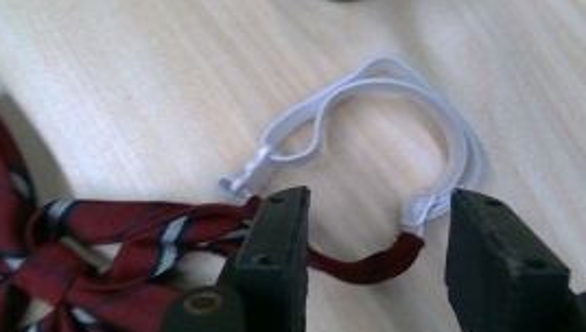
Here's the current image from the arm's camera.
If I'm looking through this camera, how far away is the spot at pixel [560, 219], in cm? About 14.1 centimeters
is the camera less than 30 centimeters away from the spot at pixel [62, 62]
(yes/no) Yes
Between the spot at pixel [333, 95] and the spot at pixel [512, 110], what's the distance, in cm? About 5.8 centimeters
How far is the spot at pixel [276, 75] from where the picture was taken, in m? About 0.156 meters
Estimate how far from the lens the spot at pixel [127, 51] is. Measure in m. About 0.161 meters
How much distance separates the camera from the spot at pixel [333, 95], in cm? About 14.8 centimeters
